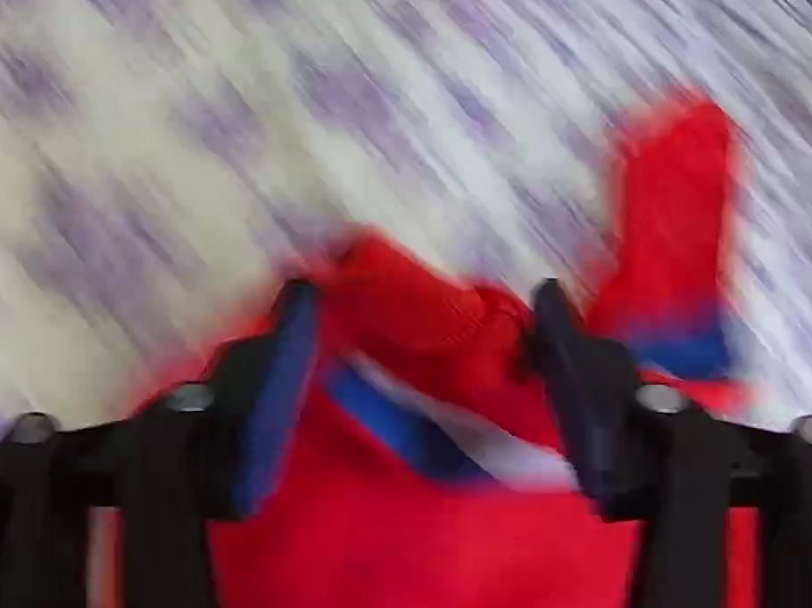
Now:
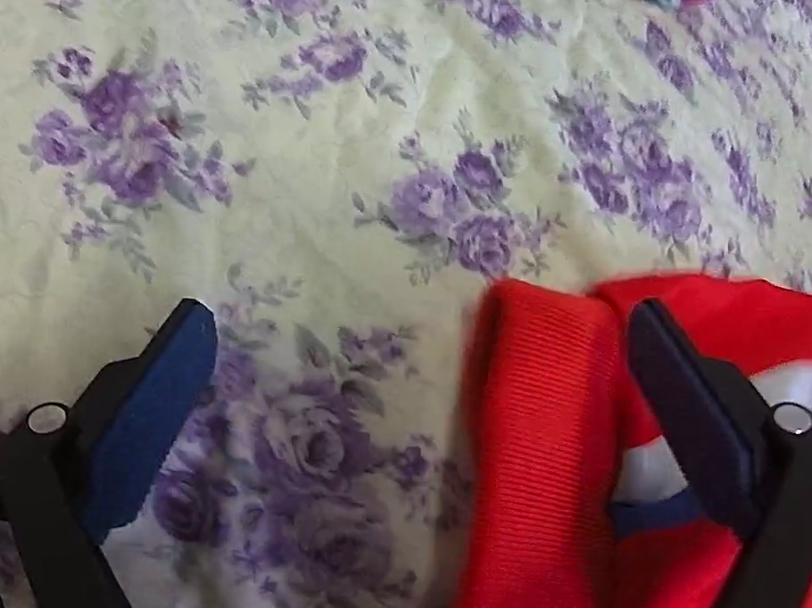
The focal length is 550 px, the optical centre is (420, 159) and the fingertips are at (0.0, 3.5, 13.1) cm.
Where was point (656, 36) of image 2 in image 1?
[407, 11]
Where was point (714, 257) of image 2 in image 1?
[430, 177]
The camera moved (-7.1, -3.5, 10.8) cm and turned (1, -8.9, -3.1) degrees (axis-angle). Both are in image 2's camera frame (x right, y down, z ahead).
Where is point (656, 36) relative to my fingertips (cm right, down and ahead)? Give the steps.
In image 1: (407, 11)
Lens distortion: too large to triangulate
Estimated depth: about 26.0 cm
Right of the camera: about 12.2 cm
Down from the camera: about -6.4 cm
Offset = (right, down, depth) - fingertips = (12.2, -6.4, 26.0) - (0.0, 3.5, 13.1) = (12.2, -9.9, 12.9) cm
Between the fingers? no
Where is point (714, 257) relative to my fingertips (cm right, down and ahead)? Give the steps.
In image 1: (430, 177)
Lens distortion: too large to triangulate
Estimated depth: about 18.4 cm
Right of the camera: about 11.1 cm
Down from the camera: about 3.7 cm
Offset = (right, down, depth) - fingertips = (11.1, 3.7, 18.4) - (0.0, 3.5, 13.1) = (11.1, 0.2, 5.3) cm
Between the fingers? no
